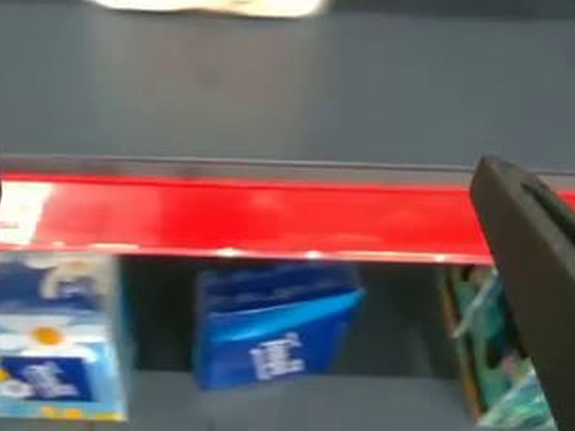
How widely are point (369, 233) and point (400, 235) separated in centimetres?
1.5

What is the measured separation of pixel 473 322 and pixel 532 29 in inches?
14.68

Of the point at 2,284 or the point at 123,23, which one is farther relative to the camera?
the point at 2,284

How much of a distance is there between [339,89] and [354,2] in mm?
94

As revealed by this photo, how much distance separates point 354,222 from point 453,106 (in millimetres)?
94

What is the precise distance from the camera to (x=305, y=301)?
580 millimetres

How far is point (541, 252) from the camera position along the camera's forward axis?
11.1cm

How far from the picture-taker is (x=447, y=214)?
12.49 inches

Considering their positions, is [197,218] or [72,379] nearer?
[197,218]

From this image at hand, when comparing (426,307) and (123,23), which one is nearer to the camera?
(123,23)

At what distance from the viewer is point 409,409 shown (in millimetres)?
695

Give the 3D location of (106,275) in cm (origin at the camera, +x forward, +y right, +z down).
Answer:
(50.3, -14.9, 5.0)

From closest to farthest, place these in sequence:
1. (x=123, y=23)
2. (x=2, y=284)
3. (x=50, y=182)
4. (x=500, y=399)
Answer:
(x=50, y=182) → (x=123, y=23) → (x=2, y=284) → (x=500, y=399)

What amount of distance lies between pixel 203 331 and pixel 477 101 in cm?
33.4

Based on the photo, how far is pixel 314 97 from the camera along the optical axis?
0.345m

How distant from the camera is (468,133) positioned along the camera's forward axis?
340 millimetres

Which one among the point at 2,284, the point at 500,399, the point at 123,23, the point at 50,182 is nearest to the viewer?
the point at 50,182

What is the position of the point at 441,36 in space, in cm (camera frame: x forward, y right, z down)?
(39.8, 9.3, -11.0)

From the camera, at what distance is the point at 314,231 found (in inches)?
12.17

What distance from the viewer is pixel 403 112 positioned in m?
0.346

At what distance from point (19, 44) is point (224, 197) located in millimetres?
165

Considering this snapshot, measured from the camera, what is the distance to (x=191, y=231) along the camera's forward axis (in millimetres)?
298

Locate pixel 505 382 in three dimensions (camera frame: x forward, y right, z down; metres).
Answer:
(0.639, 0.205, 0.160)
